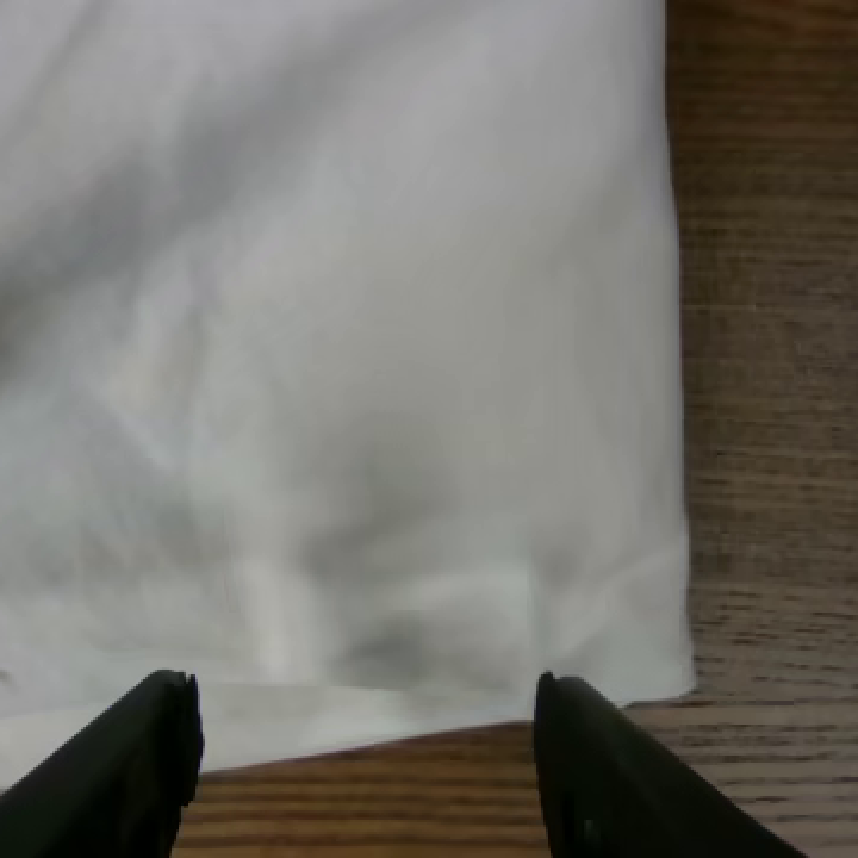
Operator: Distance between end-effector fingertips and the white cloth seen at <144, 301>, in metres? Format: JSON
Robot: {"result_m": 0.079}
